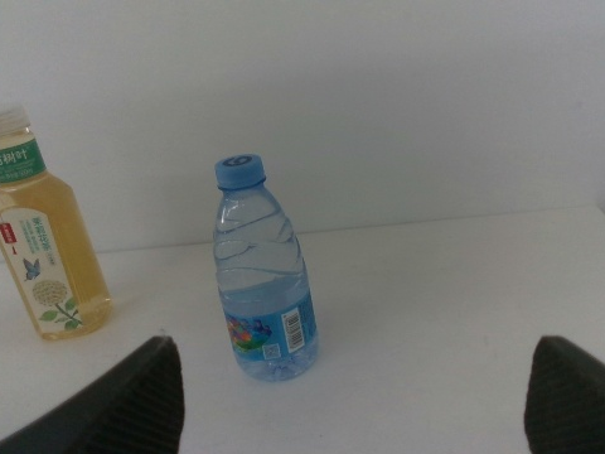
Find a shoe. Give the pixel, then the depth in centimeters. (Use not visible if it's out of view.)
not visible

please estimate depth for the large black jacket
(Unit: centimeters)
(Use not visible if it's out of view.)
not visible

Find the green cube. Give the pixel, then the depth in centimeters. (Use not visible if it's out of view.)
not visible

